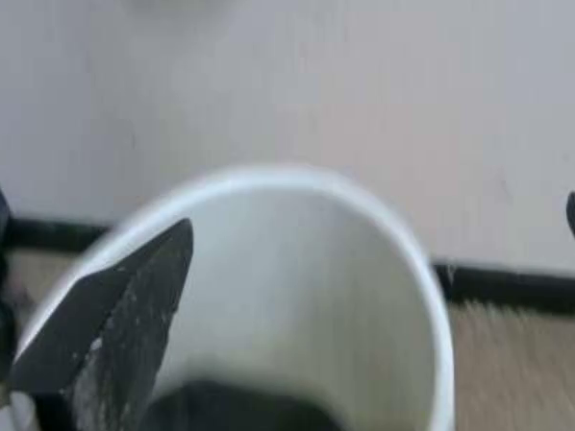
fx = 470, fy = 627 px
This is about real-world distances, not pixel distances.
How distant is the point at (21, 244) from the point at (232, 347)?
Answer:
~52.6 centimetres
How far away from the viewer does the point at (21, 244) sit?
Answer:
~77.0 centimetres
Distance of the point at (257, 24) from the lens?
Answer:
~46.5 centimetres
How far away from the viewer does the point at (232, 347) sit?
Answer:
~39.2 centimetres
Kindly provide the distance between the point at (323, 252) and the point at (257, 24).
Answer:
~20.8 centimetres
Please determine how far apart the point at (317, 321) and the point at (139, 203) are.
Answer:
~37.2 centimetres
What's the depth of the point at (11, 167) in this frame?
Answer:
~70.3 centimetres
